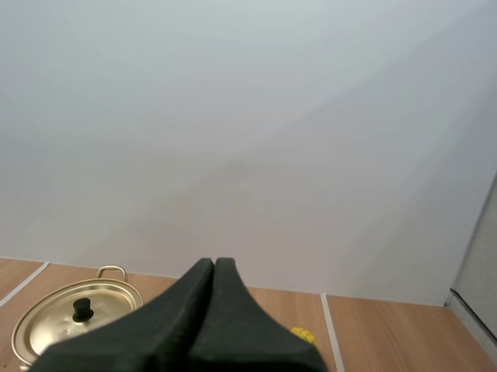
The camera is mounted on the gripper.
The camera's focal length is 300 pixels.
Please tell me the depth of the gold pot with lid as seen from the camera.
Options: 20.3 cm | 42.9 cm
42.9 cm

